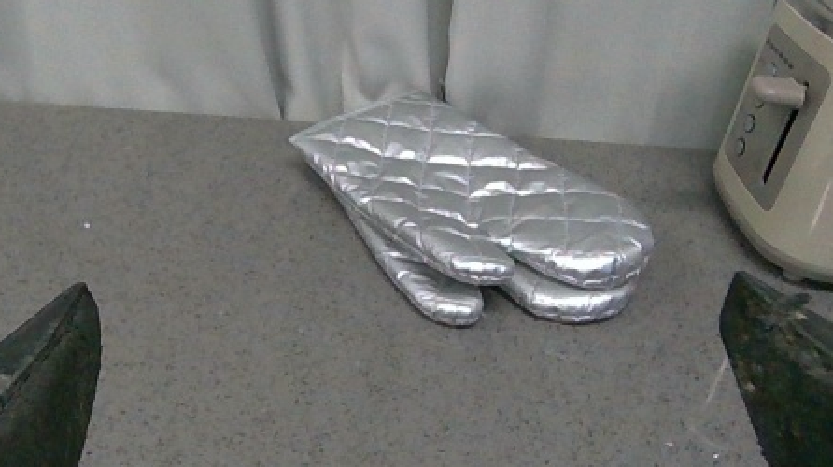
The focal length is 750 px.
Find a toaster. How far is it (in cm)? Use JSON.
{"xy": [824, 152], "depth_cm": 47.9}
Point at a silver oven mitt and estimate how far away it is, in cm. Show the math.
Pixel: (441, 185)
Opposite edges: (321, 123), (624, 285)
Size in the image = sqrt((624 - 321)^2 + (285 - 123)^2) = 344 px
Real size ≈ 27.1 cm
Depth = focal length * real size / size in the image = 750 * 27.1 / 344 = 59.1 cm
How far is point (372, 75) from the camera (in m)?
0.67
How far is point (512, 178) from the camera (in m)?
0.57
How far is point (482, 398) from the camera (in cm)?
44.4
